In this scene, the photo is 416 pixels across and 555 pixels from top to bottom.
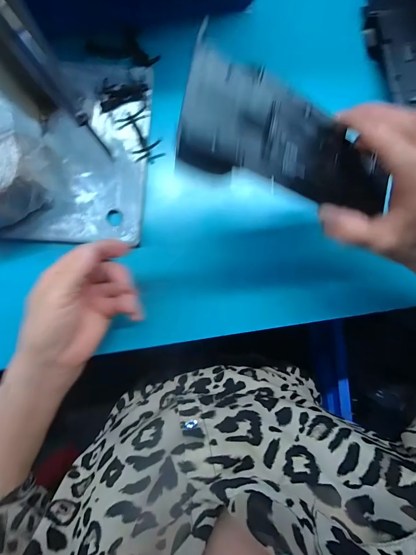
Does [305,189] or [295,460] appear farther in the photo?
[295,460]

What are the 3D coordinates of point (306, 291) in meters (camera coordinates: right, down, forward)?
(0.111, 0.016, 0.340)

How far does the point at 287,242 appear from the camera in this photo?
34.9 cm

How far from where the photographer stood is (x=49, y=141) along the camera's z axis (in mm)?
320

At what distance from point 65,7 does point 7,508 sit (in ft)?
1.790

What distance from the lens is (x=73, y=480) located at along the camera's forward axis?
294mm

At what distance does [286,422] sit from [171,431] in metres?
0.113

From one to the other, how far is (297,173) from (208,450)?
9.64 inches

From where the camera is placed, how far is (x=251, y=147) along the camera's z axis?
190 millimetres

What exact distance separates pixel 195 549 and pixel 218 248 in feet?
0.903

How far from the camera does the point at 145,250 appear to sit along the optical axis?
353mm

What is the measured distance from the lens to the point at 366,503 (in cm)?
21.2

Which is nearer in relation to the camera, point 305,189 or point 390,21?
point 305,189

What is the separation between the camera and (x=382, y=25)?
338 millimetres

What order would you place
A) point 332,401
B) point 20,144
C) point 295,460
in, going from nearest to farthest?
1. point 295,460
2. point 20,144
3. point 332,401

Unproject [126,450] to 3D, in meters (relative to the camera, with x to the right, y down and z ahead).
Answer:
(-0.079, 0.166, 0.290)

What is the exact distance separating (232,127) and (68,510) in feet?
1.115

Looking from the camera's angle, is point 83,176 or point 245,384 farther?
point 245,384

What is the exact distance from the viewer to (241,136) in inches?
7.36

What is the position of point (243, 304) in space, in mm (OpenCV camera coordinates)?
(42, 33, 364)

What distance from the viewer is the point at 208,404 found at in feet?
1.062

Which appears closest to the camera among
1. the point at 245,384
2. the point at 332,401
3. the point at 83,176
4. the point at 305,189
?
the point at 305,189

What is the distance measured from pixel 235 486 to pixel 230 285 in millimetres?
213
